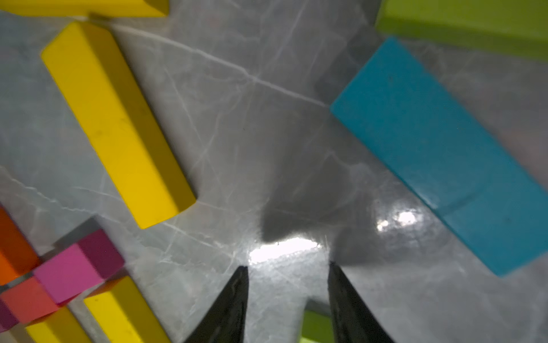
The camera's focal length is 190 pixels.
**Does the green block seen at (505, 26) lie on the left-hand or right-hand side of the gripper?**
right

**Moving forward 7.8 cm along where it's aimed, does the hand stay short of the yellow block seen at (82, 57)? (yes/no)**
No

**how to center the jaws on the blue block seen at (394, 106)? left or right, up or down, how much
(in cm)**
4.0 right; 7.6 up

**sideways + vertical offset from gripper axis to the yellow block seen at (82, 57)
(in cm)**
9.1 left; 9.0 up

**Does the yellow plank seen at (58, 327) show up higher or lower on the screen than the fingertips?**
Lower

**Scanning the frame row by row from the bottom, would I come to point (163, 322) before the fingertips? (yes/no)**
Yes

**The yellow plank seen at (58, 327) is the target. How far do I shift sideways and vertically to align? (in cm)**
18.2 left; 9.1 down

